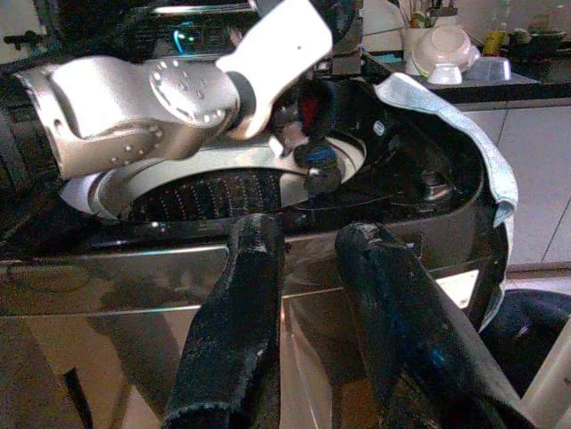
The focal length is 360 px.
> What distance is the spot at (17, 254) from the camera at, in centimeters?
28.6
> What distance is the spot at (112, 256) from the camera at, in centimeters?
28.2
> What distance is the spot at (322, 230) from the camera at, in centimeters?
27.8
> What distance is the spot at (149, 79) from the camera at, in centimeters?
20.8
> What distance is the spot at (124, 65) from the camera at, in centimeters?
20.1
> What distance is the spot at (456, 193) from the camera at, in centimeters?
29.8
